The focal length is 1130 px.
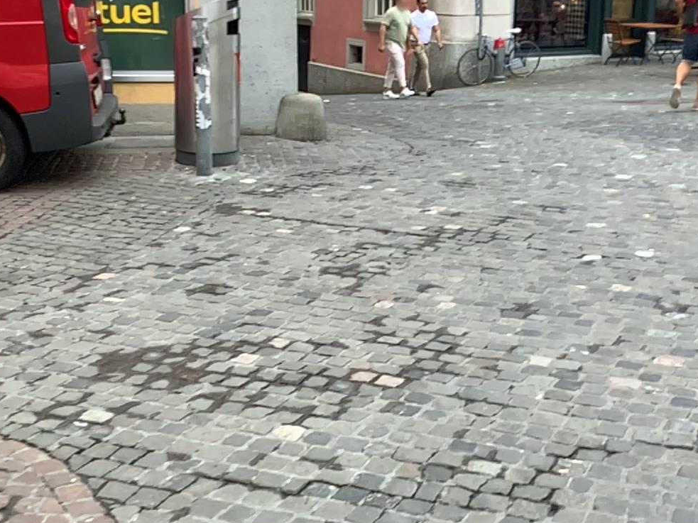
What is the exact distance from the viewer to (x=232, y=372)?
4.18 m

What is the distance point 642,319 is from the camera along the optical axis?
467 cm

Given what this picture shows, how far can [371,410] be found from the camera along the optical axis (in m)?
3.81

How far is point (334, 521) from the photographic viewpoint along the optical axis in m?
3.04

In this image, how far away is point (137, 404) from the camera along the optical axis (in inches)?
153

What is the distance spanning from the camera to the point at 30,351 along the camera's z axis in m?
4.43

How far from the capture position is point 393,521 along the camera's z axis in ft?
9.96
